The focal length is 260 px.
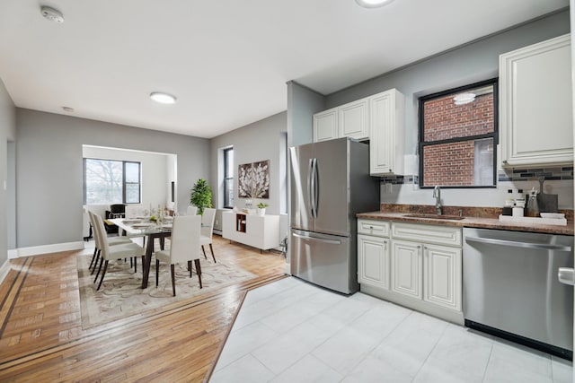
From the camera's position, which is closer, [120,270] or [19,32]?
[19,32]

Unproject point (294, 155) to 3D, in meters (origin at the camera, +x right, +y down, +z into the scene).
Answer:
(0.09, -0.47, 3.37)

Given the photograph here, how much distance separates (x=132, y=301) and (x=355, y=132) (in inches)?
125

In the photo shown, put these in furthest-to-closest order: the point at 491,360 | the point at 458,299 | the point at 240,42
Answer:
the point at 240,42 → the point at 458,299 → the point at 491,360

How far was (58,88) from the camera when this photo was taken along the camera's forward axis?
3.71 meters

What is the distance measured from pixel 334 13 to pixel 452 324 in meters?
2.88

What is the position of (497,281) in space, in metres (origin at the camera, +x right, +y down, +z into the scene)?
(1.62, 0.70, 1.98)

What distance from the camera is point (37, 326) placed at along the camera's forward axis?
2.23m

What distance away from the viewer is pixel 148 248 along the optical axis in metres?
2.99

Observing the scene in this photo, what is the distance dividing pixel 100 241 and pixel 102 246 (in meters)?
0.12

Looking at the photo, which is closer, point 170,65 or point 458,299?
point 458,299

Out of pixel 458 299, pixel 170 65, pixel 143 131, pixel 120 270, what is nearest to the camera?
pixel 458 299

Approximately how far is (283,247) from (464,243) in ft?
10.1

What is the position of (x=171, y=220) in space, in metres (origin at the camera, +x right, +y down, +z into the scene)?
(-1.87, 0.46, 4.11)

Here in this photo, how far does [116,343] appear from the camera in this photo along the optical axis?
1983 mm

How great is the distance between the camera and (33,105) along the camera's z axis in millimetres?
4445

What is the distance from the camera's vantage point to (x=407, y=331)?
2.13m

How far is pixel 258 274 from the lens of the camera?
3.60 m

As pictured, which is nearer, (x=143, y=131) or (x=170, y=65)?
(x=170, y=65)

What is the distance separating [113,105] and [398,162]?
15.4 feet

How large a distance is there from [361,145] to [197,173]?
5.18m

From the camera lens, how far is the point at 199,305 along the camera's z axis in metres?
2.64

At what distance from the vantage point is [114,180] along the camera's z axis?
299 inches
